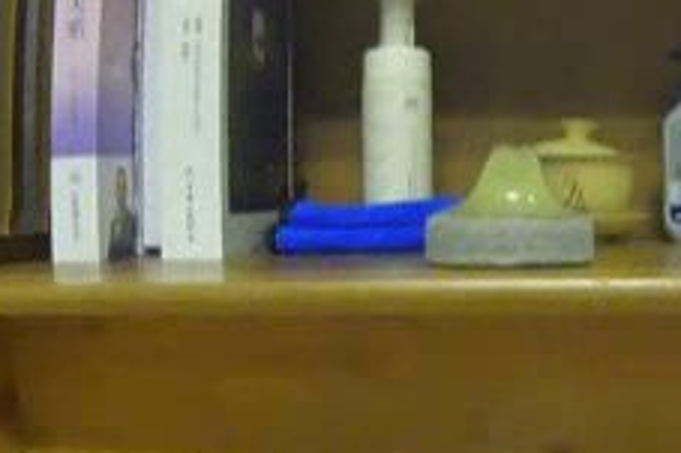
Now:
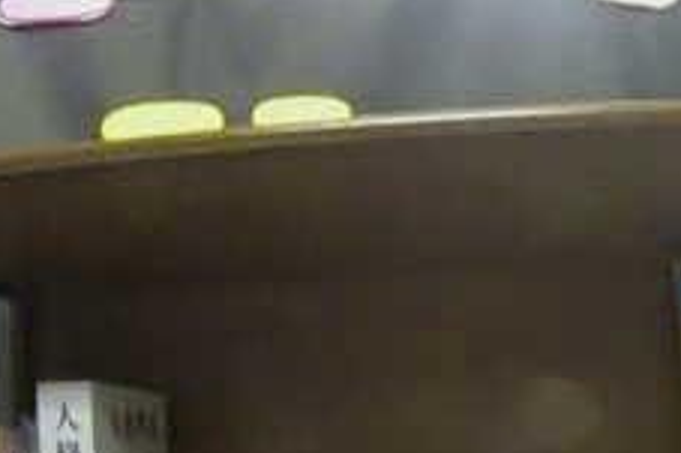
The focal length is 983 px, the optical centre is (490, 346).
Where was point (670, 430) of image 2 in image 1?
out of view
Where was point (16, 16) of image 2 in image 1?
out of view
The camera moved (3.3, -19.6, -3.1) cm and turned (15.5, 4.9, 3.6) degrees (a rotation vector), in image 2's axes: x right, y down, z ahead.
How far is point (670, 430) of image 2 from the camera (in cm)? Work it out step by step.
Match in image 1: out of view, so can't triangulate
Estimated depth: about 75.2 cm
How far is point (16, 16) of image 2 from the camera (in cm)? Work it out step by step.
Match in image 1: out of view, so can't triangulate
Estimated depth: about 123.0 cm
